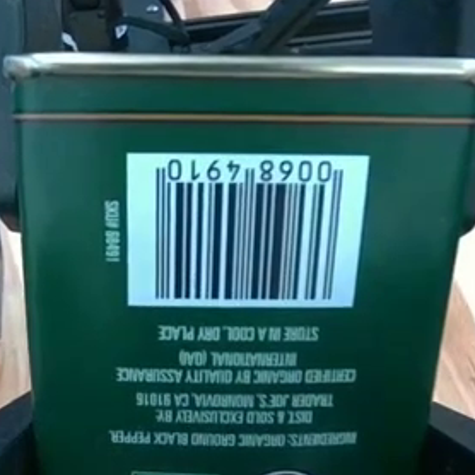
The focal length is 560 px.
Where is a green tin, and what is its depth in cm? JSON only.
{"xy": [243, 181], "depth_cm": 6.5}
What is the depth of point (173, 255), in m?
0.07
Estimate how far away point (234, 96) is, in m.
0.06
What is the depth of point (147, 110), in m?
0.06
